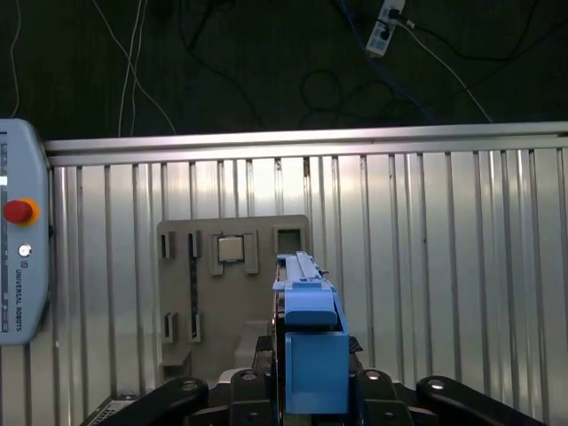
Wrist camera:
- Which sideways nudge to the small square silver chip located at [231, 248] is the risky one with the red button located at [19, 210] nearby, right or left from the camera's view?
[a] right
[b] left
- [b] left
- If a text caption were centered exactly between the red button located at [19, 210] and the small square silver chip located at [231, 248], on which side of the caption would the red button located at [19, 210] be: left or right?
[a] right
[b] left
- [b] left
